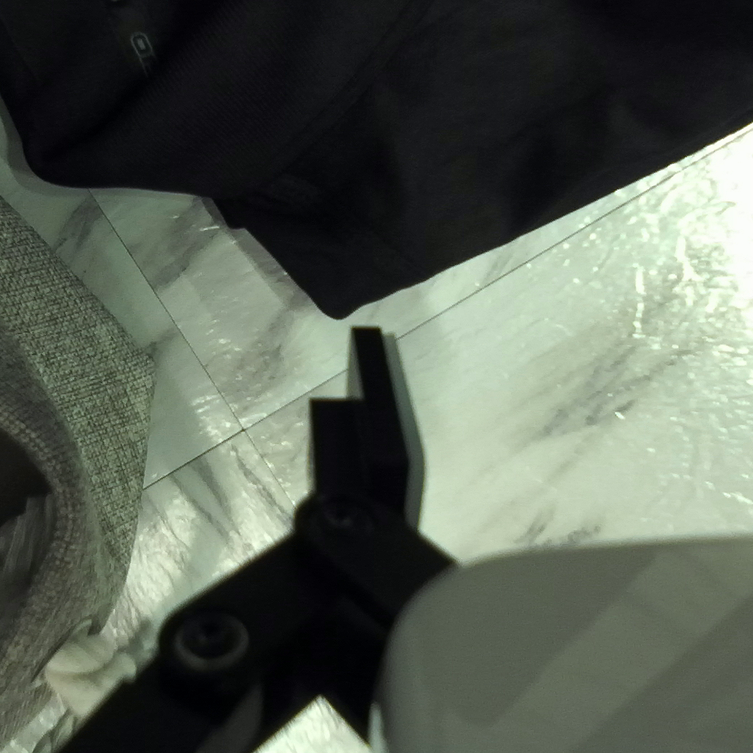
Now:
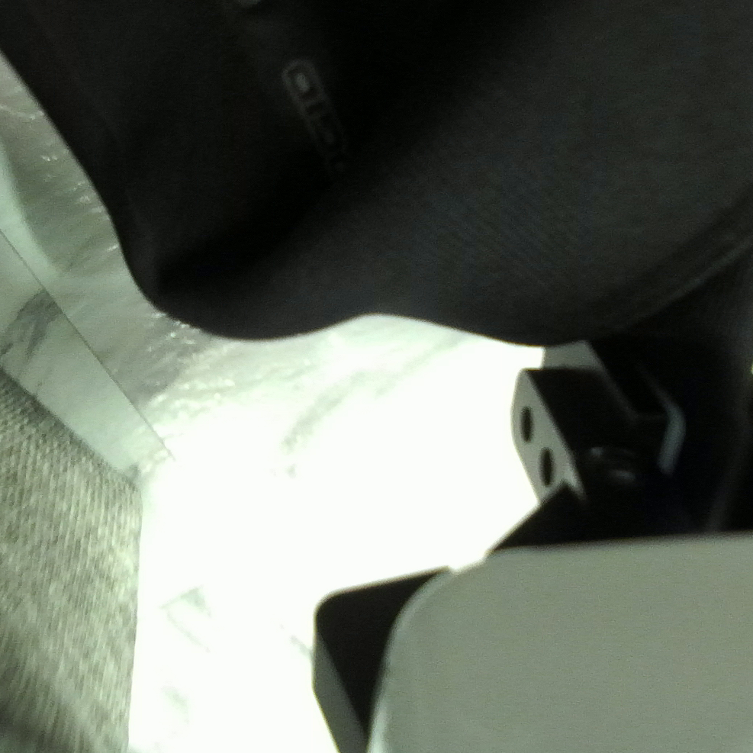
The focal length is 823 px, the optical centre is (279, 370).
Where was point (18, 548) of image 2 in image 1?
[51, 373]
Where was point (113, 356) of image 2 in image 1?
[139, 250]
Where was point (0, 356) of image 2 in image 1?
[57, 247]
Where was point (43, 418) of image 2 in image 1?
[81, 286]
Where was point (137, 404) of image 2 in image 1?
[156, 290]
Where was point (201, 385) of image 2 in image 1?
[205, 276]
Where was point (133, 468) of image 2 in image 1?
[151, 346]
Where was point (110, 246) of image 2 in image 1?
hidden
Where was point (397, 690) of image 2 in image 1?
on the gripper
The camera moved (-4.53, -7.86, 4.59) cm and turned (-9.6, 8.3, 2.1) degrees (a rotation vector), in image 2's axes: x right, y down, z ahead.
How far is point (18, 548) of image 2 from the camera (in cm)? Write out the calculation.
In image 1: (51, 373)
Lens distortion: small
Without the rotation = (51, 373) rotated by (9.6, -8.3, -2.1) degrees = (-90, 241)
Parallax in y = 241 - 548 = -307 px
Pixels from centre = 241 - 370 = -129 px
Depth = (focal length · move down - pixels from centre · move ahead) / parallax = (823 · (-7.86) - (-129) · 4.59) / (-307) = (-6468.78 - (-592.11)) / (-307) = -5876.67 / (-307) = 19.1 cm
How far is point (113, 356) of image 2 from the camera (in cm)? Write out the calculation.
In image 1: (139, 250)
Lens distortion: small
Without the rotation = (139, 250) rotated by (9.6, -8.3, -2.1) degrees = (-4, 105)
Parallax in y = 105 - 356 = -251 px
Pixels from centre = 105 - 370 = -265 px
Depth = (focal length · move down - pixels from centre · move ahead) / parallax = (823 · (-7.86) - (-265) · 4.59) / (-251) = (-6468.78 - (-1216.35)) / (-251) = -5252.43 / (-251) = 20.9 cm
